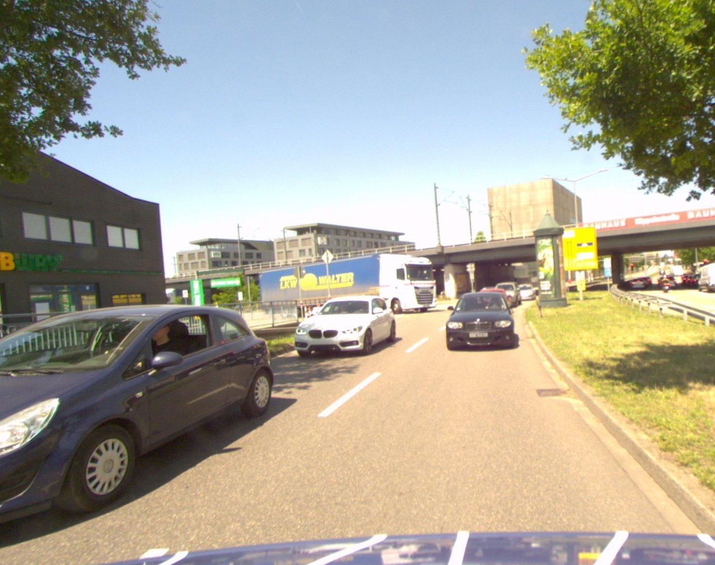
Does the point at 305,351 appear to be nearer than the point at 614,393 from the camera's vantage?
No

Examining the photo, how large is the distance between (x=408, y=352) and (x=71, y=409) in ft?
30.0

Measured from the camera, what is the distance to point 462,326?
37.6 feet

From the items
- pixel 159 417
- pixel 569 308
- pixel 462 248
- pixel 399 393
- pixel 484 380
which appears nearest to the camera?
pixel 159 417

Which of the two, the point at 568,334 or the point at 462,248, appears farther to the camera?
the point at 462,248

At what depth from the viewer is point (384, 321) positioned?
13198mm

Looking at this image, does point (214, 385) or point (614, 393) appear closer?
point (214, 385)

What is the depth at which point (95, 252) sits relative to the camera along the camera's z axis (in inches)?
985

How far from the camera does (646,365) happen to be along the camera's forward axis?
756 centimetres

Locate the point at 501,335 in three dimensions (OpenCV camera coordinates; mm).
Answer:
(3593, 1301, 10979)

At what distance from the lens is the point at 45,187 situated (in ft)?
25.6

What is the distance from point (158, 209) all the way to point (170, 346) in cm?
2623

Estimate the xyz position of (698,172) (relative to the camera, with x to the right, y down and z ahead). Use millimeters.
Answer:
(4018, -1314, 4814)

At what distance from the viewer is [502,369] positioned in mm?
9087

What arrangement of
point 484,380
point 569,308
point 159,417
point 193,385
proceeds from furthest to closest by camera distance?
point 569,308 → point 484,380 → point 193,385 → point 159,417

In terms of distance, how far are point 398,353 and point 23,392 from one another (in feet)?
29.9

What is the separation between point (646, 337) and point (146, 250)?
2560 centimetres

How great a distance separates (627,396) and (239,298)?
226 ft

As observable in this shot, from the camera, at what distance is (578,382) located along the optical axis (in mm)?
6585

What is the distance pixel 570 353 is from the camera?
30.0 feet

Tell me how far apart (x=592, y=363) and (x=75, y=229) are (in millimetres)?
23244

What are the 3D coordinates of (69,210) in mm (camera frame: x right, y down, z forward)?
(-11853, -3068, 23844)

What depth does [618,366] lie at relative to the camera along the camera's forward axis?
297 inches
